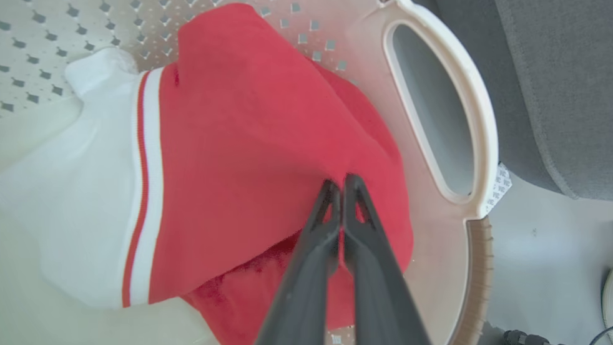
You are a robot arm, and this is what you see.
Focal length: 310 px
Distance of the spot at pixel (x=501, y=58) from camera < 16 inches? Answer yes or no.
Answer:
yes
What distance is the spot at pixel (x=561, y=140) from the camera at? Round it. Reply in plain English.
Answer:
About 9 inches.
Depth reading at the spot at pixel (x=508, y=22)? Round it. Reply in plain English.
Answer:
Around 8 inches.
